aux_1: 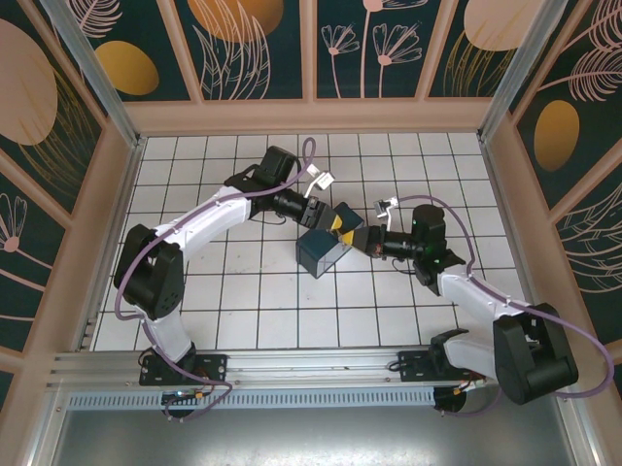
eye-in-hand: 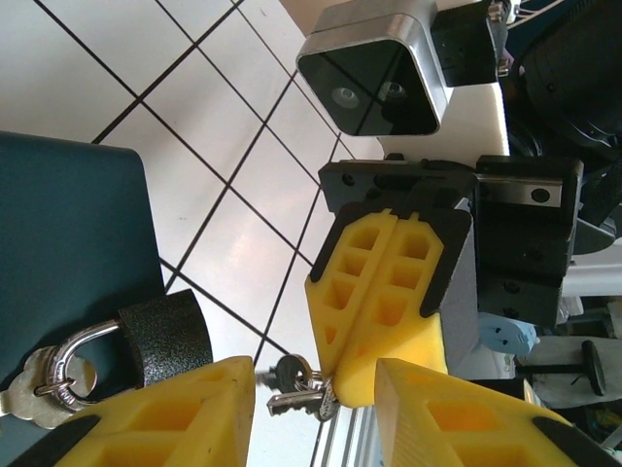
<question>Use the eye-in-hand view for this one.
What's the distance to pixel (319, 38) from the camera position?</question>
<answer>~122 mm</answer>
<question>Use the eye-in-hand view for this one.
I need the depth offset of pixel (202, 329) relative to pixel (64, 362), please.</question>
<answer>~30 mm</answer>
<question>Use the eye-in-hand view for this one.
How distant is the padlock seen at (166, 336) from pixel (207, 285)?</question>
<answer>~183 mm</answer>
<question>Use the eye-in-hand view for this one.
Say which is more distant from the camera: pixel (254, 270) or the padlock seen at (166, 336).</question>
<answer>pixel (254, 270)</answer>
